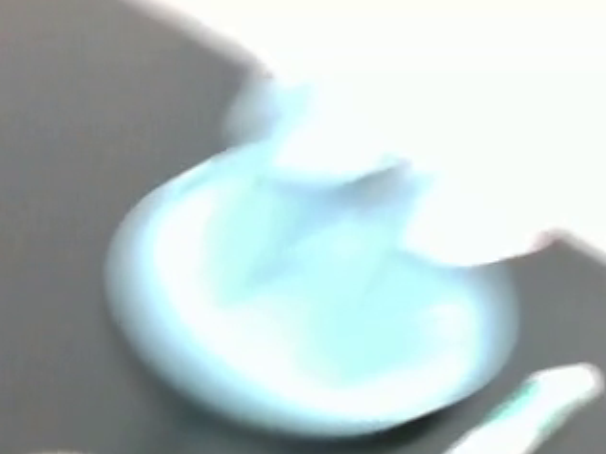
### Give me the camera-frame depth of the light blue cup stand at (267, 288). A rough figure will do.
around 55 cm

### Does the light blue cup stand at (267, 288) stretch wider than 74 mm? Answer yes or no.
yes

